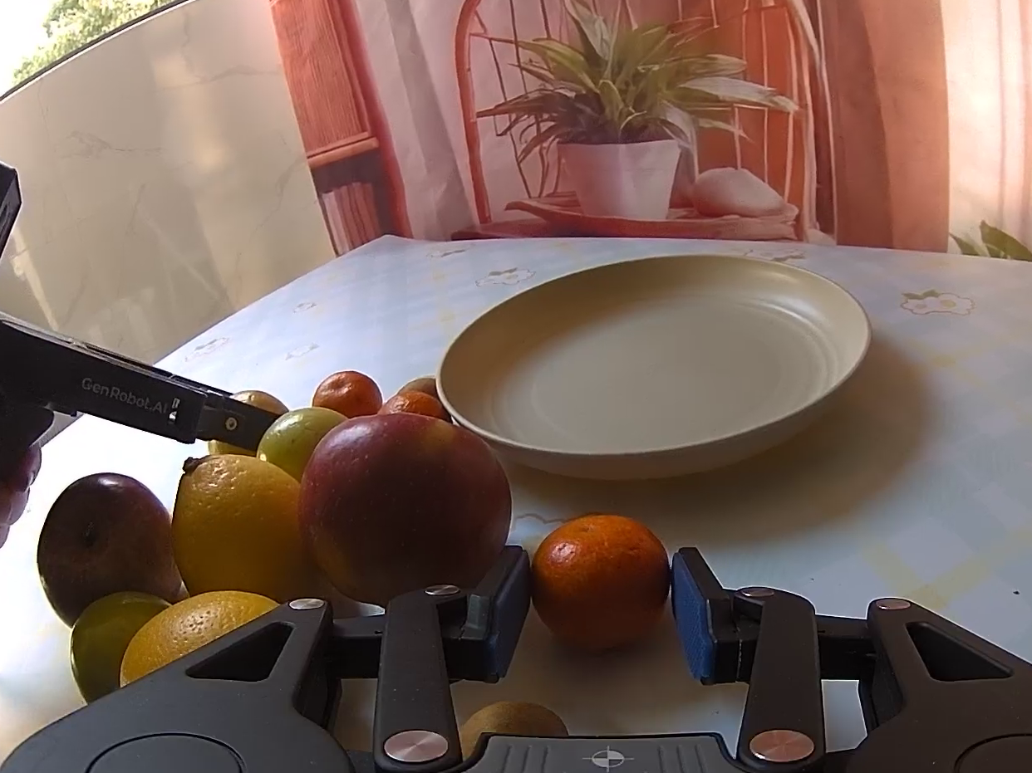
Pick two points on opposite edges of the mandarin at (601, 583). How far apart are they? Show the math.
Physical span ≈ 3.3 cm
Opposite edges: (601, 514), (601, 651)
Span in pixels = 651 − 514 = 137 px
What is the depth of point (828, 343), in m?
0.270
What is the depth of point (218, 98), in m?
0.829
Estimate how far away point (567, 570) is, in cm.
13.5
